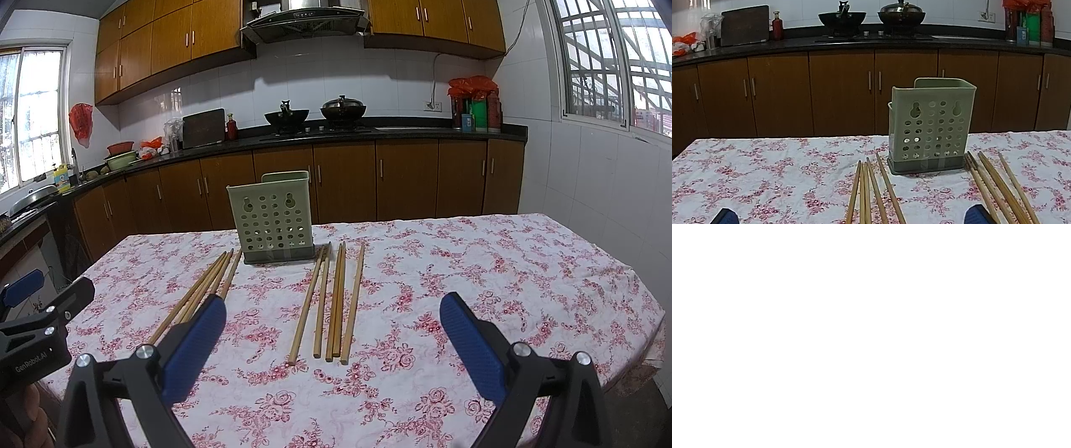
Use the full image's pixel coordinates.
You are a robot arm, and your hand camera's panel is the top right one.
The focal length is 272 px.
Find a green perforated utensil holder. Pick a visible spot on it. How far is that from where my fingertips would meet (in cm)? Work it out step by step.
Where the fingertips would meet: at (851, 202), depth ≈ 13.1 cm
Green perforated utensil holder: at (930, 127), depth ≈ 40.0 cm
Forward = object depth − fingertip depth = 40.0 − 13.1 = 26.9 cm
Right of the fingertips ≈ 11.9 cm
Down from the fingertips ≈ -4.0 cm
Total distance = √(forward² + right² + down²) = √(26.9² + 11.9² + (-4.0)²) = 29.7 cm
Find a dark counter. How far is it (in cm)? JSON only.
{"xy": [853, 44], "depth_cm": 145.4}
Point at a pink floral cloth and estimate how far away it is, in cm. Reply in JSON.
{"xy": [774, 180], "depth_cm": 41.2}
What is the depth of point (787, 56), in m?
1.487
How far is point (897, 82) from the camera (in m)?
1.539
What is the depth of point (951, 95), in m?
0.379
